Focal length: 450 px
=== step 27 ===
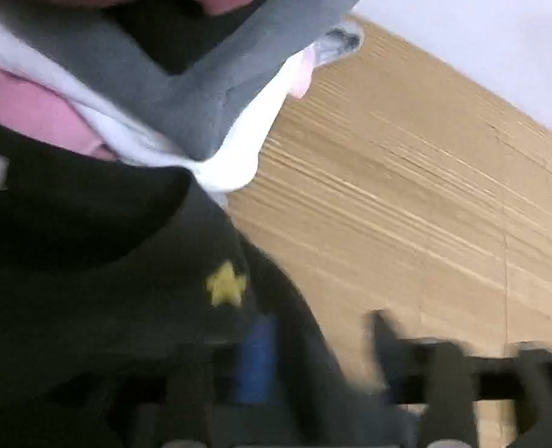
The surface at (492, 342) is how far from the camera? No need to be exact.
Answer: approx. 24 cm
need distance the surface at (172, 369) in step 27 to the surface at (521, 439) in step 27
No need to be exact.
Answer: approx. 7 cm
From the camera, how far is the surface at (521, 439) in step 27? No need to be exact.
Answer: approx. 6 cm
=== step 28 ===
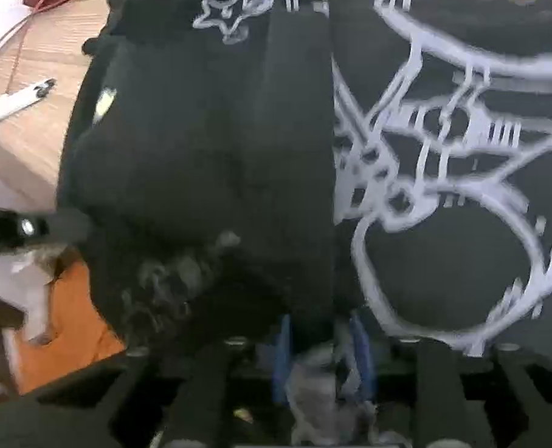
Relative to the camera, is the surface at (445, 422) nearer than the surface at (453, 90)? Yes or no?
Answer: yes
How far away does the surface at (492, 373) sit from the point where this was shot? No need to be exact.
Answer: approx. 8 cm
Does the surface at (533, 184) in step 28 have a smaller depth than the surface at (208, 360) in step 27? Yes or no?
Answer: no
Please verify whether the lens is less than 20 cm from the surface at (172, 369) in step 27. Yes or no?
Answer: yes
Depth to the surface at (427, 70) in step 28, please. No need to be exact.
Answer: approx. 24 cm
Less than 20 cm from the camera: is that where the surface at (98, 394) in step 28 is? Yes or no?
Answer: yes
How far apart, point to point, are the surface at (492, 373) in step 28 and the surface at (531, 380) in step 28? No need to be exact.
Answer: approx. 1 cm
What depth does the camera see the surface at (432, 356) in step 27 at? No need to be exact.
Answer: approx. 9 cm
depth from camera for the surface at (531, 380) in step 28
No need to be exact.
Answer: approx. 7 cm
